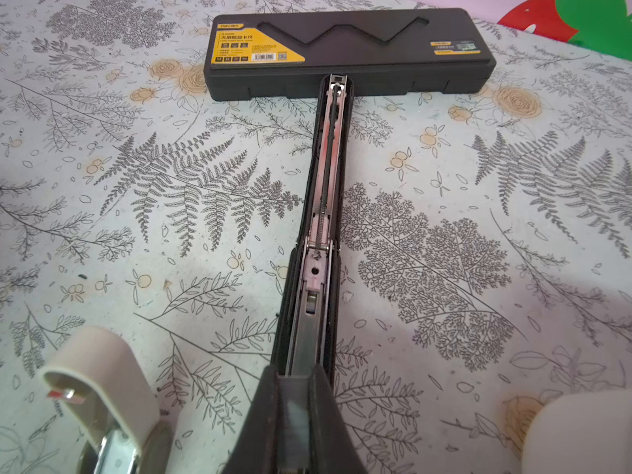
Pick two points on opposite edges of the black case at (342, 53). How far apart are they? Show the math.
Real span: about 24.3 cm
Edges: (206, 58), (488, 49)
Apparent span = sqrt((488 - 206)^2 + (58 - 49)^2) = 282 px
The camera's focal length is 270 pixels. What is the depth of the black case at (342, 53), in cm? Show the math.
Depth = focal length * real span / apparent span = 270 * 24.3 / 282 = 23.3 cm
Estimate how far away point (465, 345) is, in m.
0.149
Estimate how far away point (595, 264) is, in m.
0.169
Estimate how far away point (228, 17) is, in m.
0.256
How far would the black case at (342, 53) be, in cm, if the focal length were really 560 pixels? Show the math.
Depth = focal length * real span / apparent span = 560 * 24.3 / 282 = 48.3 cm
